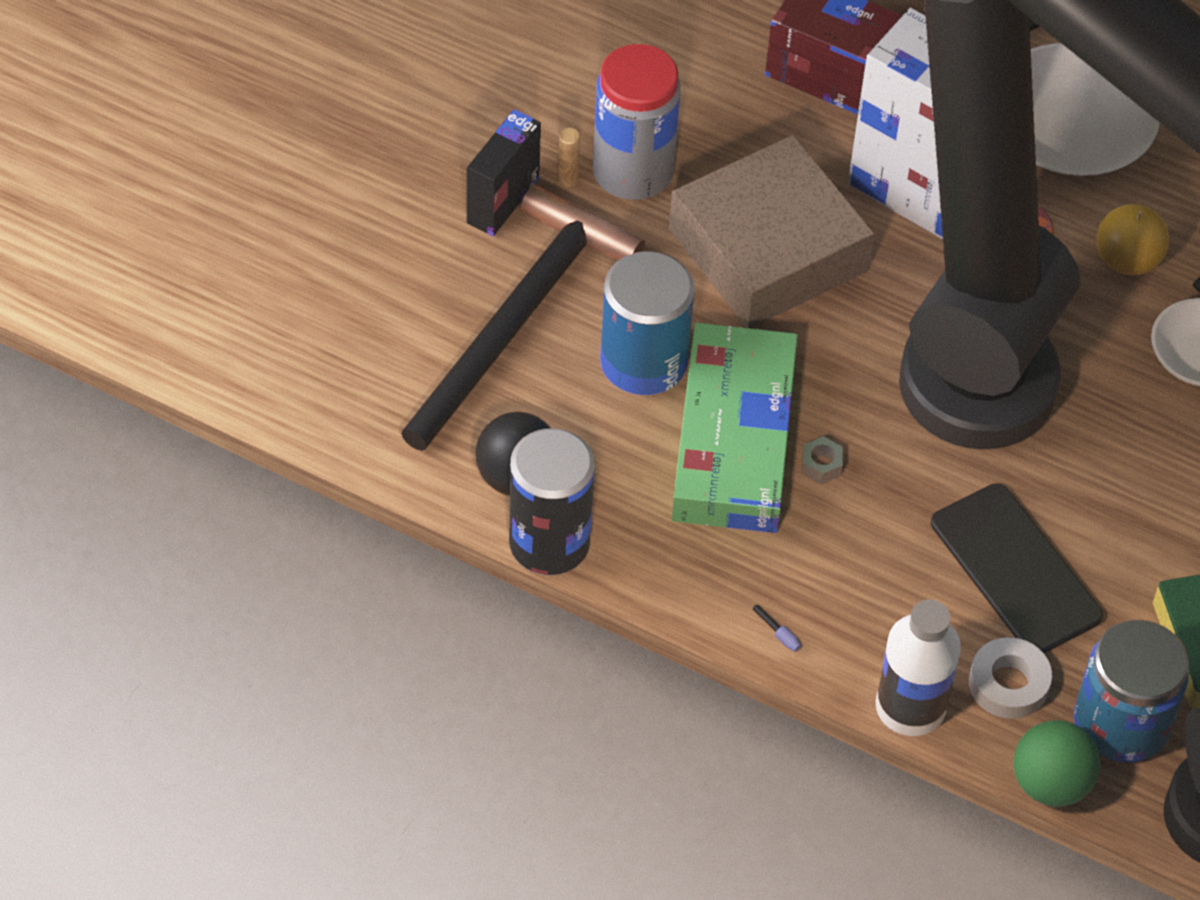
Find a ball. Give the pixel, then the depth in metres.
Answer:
[1056,763], 2.583 metres

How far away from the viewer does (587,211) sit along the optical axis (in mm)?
2920

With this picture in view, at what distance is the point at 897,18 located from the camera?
2985 millimetres

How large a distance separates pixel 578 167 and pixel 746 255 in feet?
0.618

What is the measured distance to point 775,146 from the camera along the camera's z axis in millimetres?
2926

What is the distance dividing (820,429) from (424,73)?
510mm

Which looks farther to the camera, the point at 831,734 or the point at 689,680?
the point at 689,680

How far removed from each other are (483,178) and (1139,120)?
59.8 cm

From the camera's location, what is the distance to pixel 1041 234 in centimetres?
273.8

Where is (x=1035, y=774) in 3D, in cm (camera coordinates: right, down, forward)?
(33.4, 24.9, 259.0)

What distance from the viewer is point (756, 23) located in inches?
121.10

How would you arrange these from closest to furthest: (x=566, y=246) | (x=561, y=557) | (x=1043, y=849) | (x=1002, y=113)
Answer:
1. (x=1002, y=113)
2. (x=561, y=557)
3. (x=566, y=246)
4. (x=1043, y=849)

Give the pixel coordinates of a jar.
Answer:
(636, 121)

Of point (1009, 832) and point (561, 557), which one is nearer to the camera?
point (561, 557)

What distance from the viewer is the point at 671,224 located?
292.9cm

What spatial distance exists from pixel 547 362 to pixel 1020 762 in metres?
0.546

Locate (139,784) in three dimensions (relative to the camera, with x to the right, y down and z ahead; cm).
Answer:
(-45.4, 33.0, 333.0)

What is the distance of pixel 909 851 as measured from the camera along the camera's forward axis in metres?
3.317

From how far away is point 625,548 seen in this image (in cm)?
275.3
